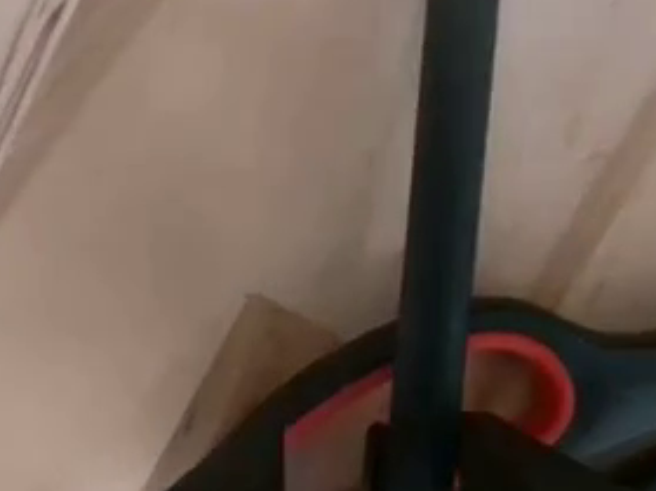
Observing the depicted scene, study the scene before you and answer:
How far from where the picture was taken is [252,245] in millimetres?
120

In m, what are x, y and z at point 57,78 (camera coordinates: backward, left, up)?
(-0.117, 0.041, 0.025)

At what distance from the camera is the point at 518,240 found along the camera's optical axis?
0.119 m

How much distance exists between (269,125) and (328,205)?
15 millimetres

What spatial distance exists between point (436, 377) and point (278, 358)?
1.06 inches

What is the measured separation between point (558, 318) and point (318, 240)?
0.039 metres

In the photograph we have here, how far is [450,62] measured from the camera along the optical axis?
0.356ft

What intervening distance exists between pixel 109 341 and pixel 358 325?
0.132 ft

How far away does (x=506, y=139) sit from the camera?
118 millimetres

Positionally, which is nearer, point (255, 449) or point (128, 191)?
point (255, 449)

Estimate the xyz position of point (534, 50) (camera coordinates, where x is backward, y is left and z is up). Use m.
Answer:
(-0.116, -0.030, 0.029)

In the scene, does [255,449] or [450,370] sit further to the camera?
[450,370]

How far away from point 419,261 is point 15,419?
72 millimetres

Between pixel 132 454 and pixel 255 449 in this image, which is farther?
pixel 132 454

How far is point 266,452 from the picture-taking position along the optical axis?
88mm

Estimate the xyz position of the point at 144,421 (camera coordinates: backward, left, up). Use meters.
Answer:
(-0.123, 0.030, -0.029)

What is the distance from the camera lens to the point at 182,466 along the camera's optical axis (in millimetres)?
124

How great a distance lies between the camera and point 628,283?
0.393ft

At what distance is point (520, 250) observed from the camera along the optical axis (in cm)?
11.9

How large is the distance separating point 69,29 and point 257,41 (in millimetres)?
28

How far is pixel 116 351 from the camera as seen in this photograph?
122 mm
